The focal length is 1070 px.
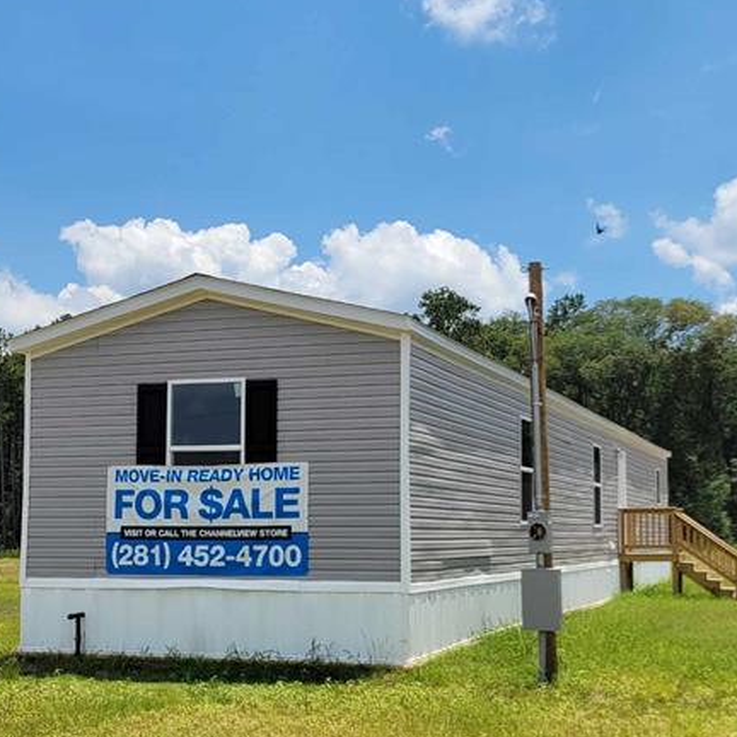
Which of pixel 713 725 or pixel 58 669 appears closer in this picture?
pixel 713 725

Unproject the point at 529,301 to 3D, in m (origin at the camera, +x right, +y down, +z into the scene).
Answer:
(1.72, -0.71, 11.42)

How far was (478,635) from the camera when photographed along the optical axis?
1408 cm

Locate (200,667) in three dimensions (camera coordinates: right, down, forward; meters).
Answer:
(-1.91, 3.40, 11.93)

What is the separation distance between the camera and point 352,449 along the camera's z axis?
12101 millimetres

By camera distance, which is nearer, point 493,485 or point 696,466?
point 493,485

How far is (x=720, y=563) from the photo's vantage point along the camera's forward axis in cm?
2164

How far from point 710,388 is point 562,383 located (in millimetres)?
7839

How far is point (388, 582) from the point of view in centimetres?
1186

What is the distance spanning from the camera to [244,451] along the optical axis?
12516mm

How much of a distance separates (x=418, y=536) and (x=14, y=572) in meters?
25.2

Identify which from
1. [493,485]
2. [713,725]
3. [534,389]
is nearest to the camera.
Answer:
[713,725]

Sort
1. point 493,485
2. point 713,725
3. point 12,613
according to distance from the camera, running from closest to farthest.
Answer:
point 713,725 < point 493,485 < point 12,613

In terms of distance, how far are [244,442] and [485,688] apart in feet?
13.4

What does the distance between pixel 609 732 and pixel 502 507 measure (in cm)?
740

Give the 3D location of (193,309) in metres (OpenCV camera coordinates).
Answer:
(-2.13, -0.71, 13.00)

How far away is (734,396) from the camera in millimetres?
56838

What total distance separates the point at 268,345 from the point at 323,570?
271 centimetres

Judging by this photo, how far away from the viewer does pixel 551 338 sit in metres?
61.6

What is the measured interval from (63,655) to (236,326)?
4.53m

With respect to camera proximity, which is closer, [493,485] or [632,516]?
[493,485]

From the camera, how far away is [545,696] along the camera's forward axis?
384 inches

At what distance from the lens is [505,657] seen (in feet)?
40.4
